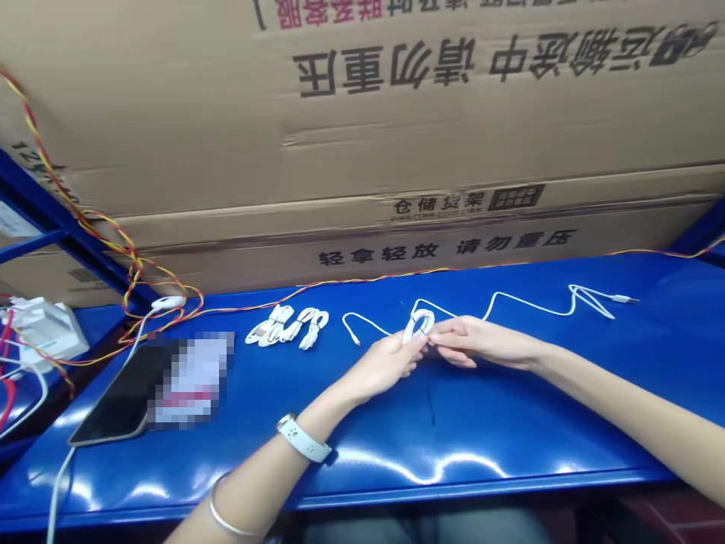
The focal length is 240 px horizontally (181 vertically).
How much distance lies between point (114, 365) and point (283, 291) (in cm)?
30.4

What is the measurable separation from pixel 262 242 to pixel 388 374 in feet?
1.077

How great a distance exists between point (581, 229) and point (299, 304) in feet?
1.854

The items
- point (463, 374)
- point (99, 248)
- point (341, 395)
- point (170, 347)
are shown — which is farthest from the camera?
point (99, 248)

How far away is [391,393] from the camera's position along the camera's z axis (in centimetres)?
29.4

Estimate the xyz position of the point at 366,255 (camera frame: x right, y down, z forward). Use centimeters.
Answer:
(0.5, -4.2, 46.1)

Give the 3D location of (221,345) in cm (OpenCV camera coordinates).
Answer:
(-23.6, 16.3, 38.3)

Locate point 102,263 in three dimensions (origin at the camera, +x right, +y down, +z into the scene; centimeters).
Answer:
(-48.5, -2.1, 40.7)

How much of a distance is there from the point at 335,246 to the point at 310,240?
4.8 centimetres

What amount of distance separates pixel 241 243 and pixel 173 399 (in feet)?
1.099

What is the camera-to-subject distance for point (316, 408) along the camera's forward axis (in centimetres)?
22.4

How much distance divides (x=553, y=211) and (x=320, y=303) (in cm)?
46.2

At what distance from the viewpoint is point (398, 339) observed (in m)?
0.289

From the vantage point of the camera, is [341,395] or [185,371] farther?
[185,371]

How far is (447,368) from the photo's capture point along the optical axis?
1.007 ft

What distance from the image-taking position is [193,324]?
41.9cm

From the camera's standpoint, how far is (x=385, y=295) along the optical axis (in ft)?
1.562

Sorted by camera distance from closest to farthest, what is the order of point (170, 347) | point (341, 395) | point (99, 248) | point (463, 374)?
point (341, 395) < point (463, 374) < point (170, 347) < point (99, 248)

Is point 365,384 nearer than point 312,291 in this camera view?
Yes

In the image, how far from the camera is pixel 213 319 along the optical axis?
428 millimetres

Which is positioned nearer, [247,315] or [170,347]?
[170,347]

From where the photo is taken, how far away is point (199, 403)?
0.998 ft

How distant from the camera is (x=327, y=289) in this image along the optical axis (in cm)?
48.9
